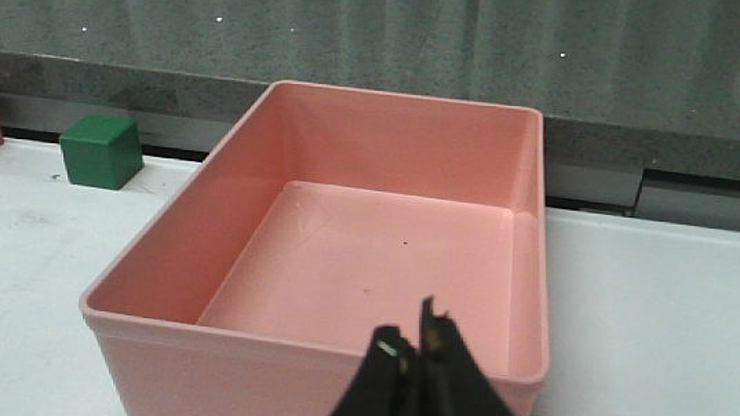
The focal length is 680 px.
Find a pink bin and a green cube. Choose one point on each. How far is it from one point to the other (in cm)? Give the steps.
Pink bin: pixel (347, 204), depth ≈ 61.8 cm
Green cube: pixel (99, 146), depth ≈ 60.3 cm
Offset in the image plane ≈ 22.4 cm
Depth offset = 61.8 − 60.3 = 1.5 cm
Straight-line distance = √(offset in the image plane² + depth offset²) = √(22.4² + 1.5²) = 22.5 cm
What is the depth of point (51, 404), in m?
0.419
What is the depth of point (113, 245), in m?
0.556
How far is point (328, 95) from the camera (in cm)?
59.6
